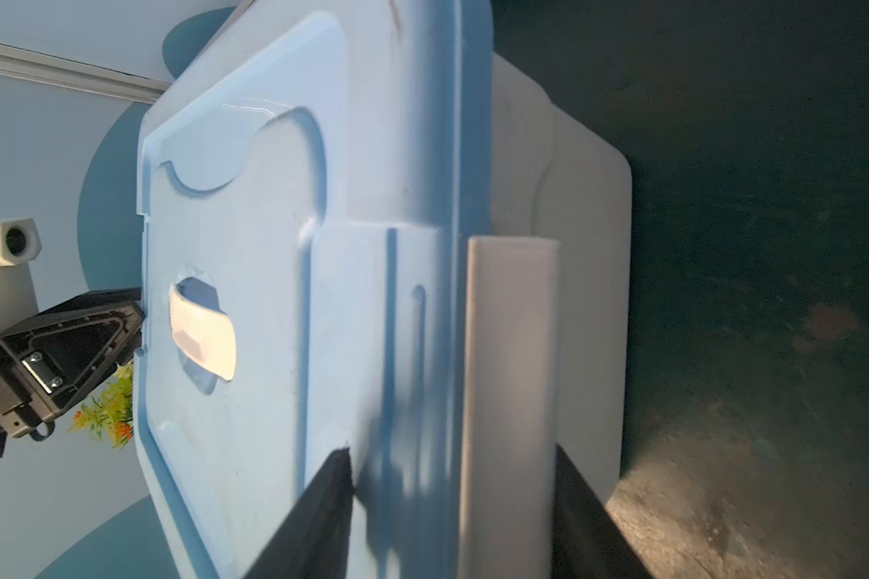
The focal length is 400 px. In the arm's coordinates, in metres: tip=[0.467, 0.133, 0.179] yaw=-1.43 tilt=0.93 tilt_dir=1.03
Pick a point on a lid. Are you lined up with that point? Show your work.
Lid: at (312, 156)
Where the gripper would land if lowered vertically: (432, 466)
Offset right in the picture ≈ -0.029 m
Offset up in the picture ≈ 0.072 m
Picture right, in the arm's axes = (cos(yaw), sin(yaw)) = (cos(-1.43), sin(-1.43)) = (0.140, -0.990)
Picture up, in the arm's axes = (-sin(yaw), cos(yaw)) = (0.990, 0.140)
Move = offset right × picture right + offset up × picture up = -0.029 × (0.140, -0.990) + 0.072 × (0.990, 0.140) = (0.067, 0.039) m
Goal = tip + move = (0.467, 0.133) + (0.067, 0.039) = (0.534, 0.172) m
Distance to move = √(0.067² + 0.039²) = 0.078 m
Lined up (within 0.02 m)? 0.078 ≥ 0.02, so no
